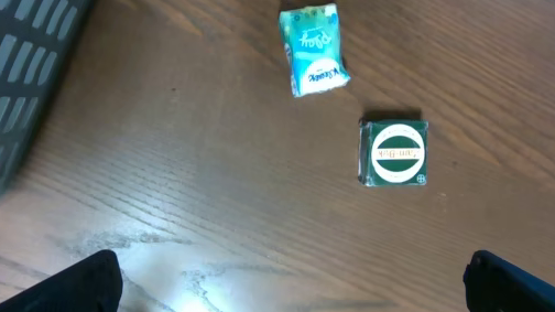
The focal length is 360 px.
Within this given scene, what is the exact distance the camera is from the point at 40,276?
0.329m

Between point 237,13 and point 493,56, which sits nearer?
point 237,13

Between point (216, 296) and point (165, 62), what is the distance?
228mm

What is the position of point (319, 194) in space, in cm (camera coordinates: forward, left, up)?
(35.9, -4.3, -3.8)

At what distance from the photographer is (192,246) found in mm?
346

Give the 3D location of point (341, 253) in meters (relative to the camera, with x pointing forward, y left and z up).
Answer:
(0.368, -0.067, -0.099)

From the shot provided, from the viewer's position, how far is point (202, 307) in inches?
13.90

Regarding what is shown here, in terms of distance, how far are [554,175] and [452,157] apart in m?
0.135

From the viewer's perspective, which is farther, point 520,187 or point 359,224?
point 520,187

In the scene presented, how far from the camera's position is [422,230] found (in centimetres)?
37.9

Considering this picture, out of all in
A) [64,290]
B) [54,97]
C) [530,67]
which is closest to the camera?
[64,290]

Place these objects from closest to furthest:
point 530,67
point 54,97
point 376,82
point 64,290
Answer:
1. point 64,290
2. point 54,97
3. point 376,82
4. point 530,67

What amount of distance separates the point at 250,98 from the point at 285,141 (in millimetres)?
53

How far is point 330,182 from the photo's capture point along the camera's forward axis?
36.0cm

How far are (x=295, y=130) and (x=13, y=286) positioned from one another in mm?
290

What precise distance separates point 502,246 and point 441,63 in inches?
8.58

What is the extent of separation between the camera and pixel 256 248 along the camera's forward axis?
0.355m

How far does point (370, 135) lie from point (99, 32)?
262mm

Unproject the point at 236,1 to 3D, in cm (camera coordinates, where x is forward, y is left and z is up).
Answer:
(33.1, 3.8, 14.4)

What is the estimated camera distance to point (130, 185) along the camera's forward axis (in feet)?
1.093

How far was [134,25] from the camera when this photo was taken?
1.054 ft

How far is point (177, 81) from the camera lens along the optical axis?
1.085ft
